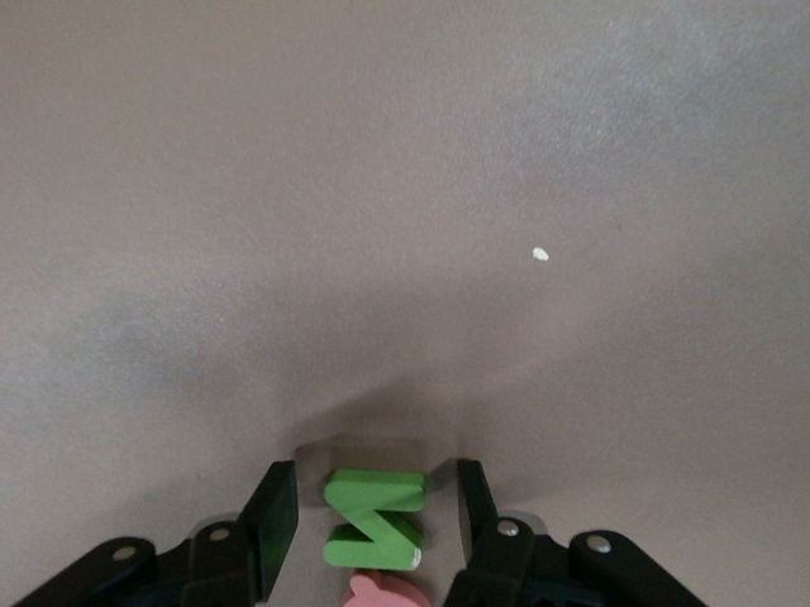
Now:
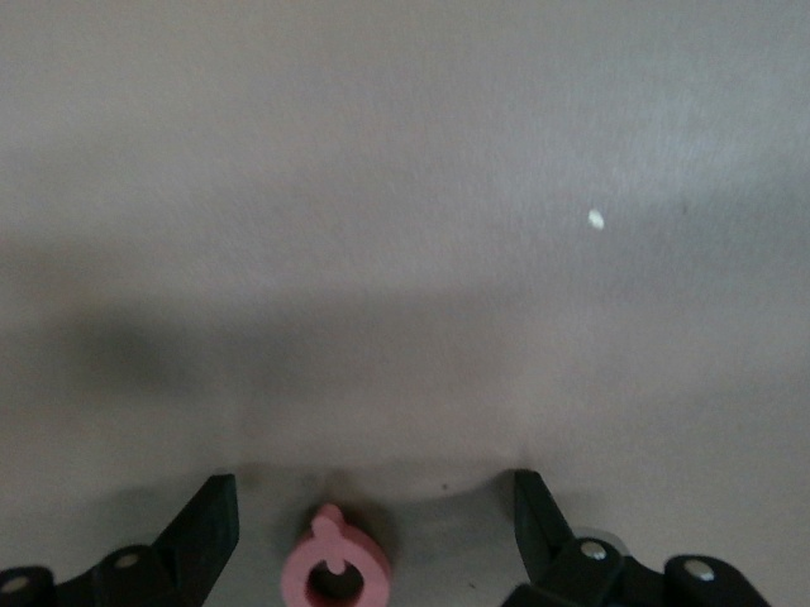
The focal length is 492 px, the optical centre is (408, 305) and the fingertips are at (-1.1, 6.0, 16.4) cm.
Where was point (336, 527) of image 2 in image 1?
[373, 583]
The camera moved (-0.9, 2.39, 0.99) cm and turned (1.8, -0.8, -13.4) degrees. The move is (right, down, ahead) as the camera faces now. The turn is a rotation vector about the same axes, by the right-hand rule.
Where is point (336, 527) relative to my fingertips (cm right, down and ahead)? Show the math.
Same point in image 1: (373, 583)
Lens distortion: small
Without the rotation = (373, 583) rotated by (-1.8, 0.8, 13.4) degrees = (313, 588)
Parallax in y = 588 − 527 = 61 px
Pixels from centre = 588 − 305 = 283 px
Depth = (focal length × move down − pixels from centre × move ahead) / parallax = (492 × 2.39 − 283 × 0.99) / 61 = (1175.88 − 280.17) / 61 = 895.71 / 61 = 14.7 cm
Right of the camera = (x − centre x) × depth / focal length = (336 − 408) × 14.7 / 492 = -2.2 cm
Down from the camera = (y − centre y) × depth / focal length = (527 − 305) × 14.7 / 492 = 6.6 cm
From the fingertips = (right, down, depth) − fingertips = (-2.2, 6.6, 14.7) − (-1.1, 6.0, 16.4) = (-1.1, 0.6, -1.7) cm
Between the fingers? yes
